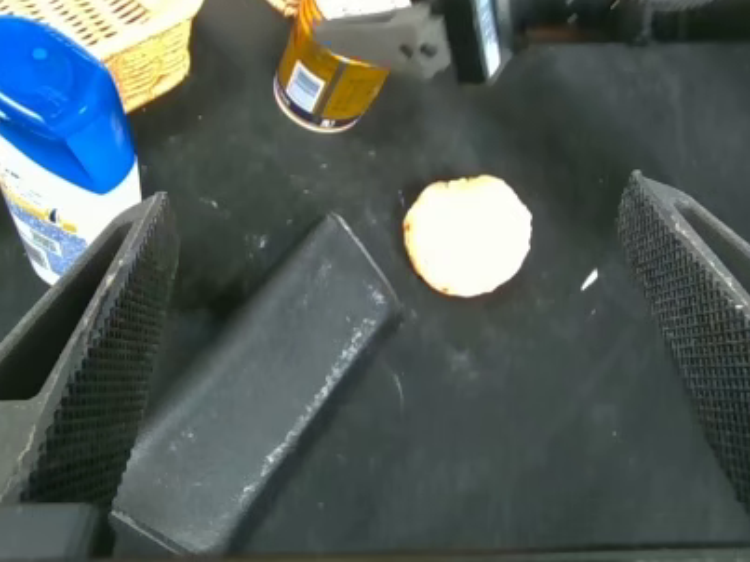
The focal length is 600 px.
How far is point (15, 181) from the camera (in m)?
0.207
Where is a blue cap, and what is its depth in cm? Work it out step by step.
Location: (40, 84)
Opposite edges: (14, 143), (87, 52)
Size in pixels = sqrt((87 - 14)^2 + (143 - 52)^2) = 117 px
Real size ≈ 3.6 cm
Depth = focal length * real size / size in pixels = 600 * 3.6 / 117 = 18.5 cm
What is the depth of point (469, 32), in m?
0.253
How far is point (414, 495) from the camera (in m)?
0.323
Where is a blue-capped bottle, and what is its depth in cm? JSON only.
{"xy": [53, 127], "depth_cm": 17.5}
